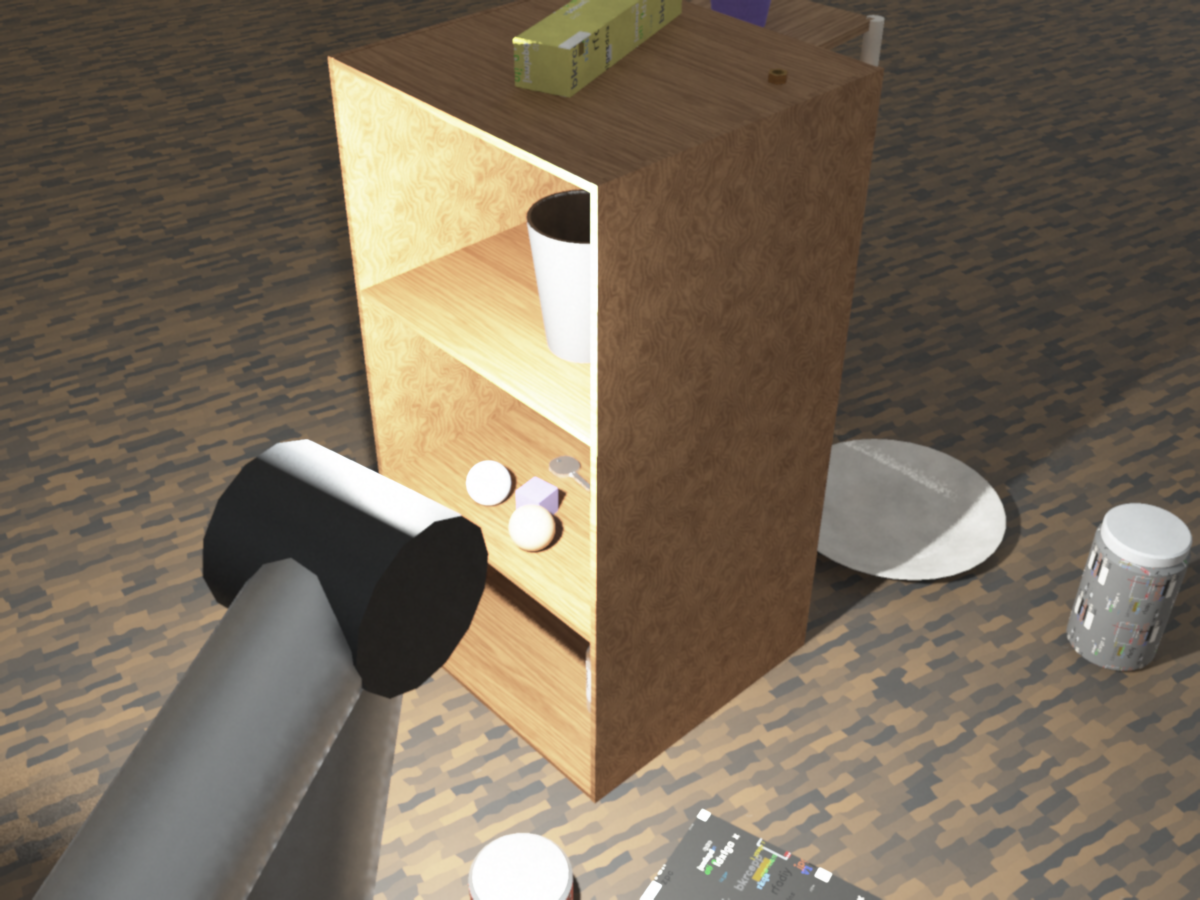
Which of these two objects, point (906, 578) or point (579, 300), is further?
point (906, 578)

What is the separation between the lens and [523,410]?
4.261 ft

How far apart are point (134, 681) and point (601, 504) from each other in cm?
58.5

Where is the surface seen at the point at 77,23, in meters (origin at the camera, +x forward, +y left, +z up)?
(2.742, 1.087, 0.888)

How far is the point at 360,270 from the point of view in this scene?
3.561 ft

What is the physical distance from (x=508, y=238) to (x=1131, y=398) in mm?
918

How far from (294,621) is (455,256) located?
533 mm

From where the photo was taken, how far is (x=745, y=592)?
1187 mm

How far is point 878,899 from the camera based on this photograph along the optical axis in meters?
1.07

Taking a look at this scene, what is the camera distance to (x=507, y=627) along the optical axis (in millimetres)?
1337

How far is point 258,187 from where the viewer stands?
214.0 cm

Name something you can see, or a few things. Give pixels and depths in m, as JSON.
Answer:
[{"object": "nut", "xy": [777, 76], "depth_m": 0.936}, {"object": "ball", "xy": [488, 483], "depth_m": 1.156}]

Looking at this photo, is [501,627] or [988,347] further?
[988,347]

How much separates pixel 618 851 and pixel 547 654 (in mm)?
236

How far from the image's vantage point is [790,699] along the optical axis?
126.9 cm

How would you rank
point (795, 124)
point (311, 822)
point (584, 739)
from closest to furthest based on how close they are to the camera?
point (311, 822) < point (795, 124) < point (584, 739)

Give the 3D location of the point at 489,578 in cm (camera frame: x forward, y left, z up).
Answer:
(139.4, 11.7, -13.6)

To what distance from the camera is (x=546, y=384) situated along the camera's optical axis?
986 millimetres
